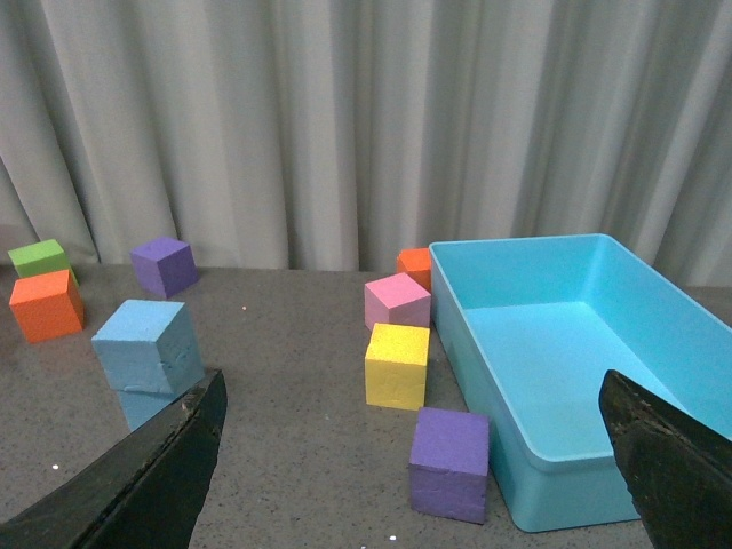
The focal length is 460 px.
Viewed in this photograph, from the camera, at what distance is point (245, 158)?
62.7 cm

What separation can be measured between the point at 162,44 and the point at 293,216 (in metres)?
0.28

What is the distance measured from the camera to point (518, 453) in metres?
0.33

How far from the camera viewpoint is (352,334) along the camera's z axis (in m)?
0.57

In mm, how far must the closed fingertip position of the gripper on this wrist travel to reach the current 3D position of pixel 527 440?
243

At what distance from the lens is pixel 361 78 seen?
60.8 cm

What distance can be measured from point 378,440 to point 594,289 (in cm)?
37.3

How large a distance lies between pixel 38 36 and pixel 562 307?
77.1cm

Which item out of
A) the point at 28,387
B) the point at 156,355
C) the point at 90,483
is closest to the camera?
the point at 90,483

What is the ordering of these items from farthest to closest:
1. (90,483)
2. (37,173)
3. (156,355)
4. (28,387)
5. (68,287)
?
(37,173), (68,287), (28,387), (156,355), (90,483)

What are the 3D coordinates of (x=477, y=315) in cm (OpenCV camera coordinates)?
(14.8, 4.6, 60.7)

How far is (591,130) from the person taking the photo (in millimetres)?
621

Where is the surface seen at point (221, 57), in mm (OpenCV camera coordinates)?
(-179, -275, 558)

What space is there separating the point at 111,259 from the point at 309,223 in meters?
0.34

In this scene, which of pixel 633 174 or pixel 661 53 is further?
pixel 633 174

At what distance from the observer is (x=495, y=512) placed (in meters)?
0.37

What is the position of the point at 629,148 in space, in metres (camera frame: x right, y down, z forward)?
(0.367, -0.185, 0.631)

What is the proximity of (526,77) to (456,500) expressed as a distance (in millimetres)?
496

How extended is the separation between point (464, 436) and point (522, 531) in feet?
0.28

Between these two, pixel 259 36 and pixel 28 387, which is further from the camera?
pixel 259 36

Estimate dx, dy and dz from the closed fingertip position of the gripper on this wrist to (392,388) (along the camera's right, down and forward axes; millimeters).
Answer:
(18, 84, 348)

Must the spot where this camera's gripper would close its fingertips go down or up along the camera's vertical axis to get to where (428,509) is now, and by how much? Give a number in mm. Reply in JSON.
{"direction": "down", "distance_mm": 160}

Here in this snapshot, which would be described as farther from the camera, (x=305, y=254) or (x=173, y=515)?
(x=305, y=254)

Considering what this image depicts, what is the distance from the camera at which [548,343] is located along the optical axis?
551 millimetres

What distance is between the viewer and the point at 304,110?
1.999ft

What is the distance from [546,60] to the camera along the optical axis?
1.831ft

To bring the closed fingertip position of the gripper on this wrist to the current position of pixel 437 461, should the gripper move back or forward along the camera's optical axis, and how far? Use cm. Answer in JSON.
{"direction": "forward", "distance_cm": 24.0}
